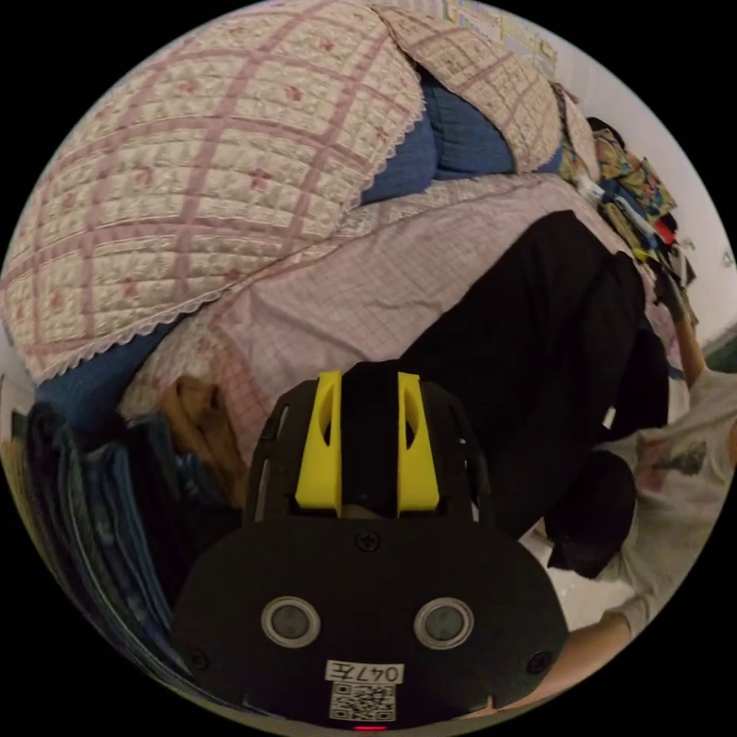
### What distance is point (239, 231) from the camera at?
36.1 cm.

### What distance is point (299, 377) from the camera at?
40.5 cm.

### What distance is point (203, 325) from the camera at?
45.6 cm.

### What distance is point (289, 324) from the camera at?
43.2 cm.

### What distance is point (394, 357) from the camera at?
42.1 cm.

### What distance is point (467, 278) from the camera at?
48.7 cm.

